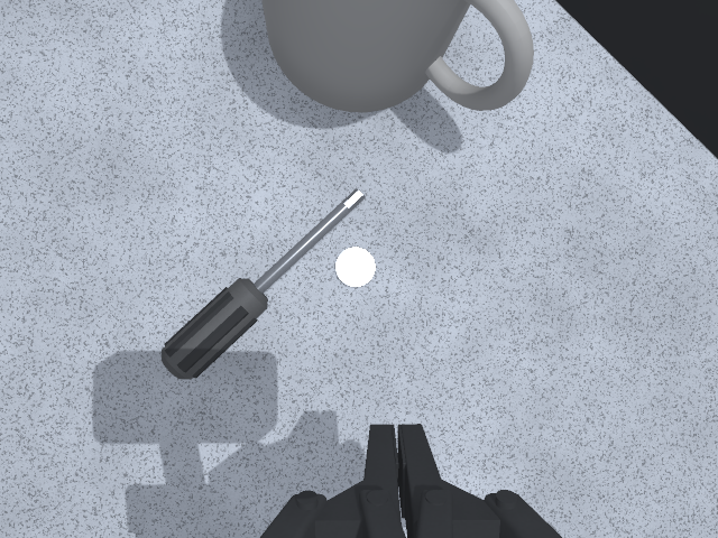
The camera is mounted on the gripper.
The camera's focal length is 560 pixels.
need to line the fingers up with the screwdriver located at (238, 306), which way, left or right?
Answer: Looks like left.
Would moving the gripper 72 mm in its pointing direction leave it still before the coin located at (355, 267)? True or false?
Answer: True
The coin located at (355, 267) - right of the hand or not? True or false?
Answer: False
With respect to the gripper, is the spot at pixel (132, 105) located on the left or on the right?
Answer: Left.
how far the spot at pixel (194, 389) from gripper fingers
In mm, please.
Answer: It's 140 mm.
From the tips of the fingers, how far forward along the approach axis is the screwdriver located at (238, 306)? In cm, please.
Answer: Approximately 9.8 cm.
